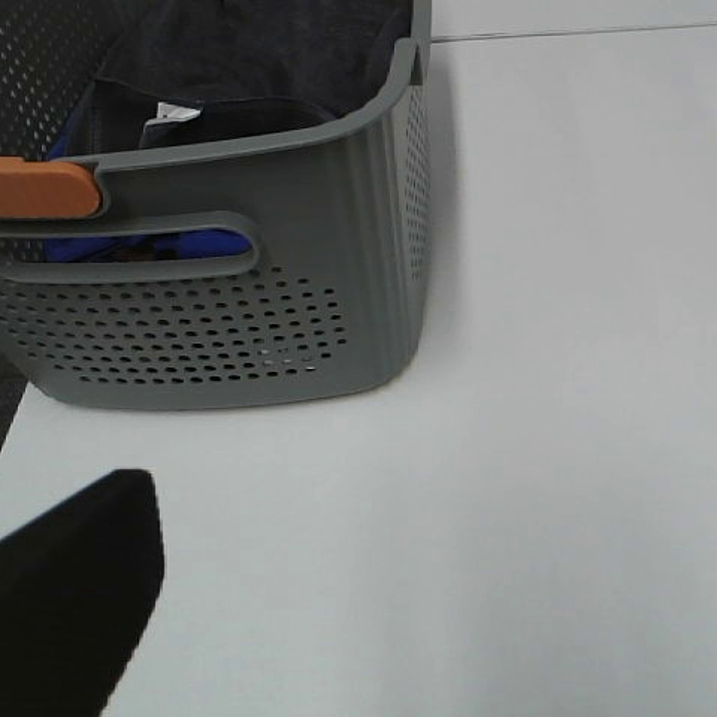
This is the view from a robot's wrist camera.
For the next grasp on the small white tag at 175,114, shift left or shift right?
Left

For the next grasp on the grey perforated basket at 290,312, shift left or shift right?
Left

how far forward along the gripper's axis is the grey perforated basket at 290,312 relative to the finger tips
~24.4 cm

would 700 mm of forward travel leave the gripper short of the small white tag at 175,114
No

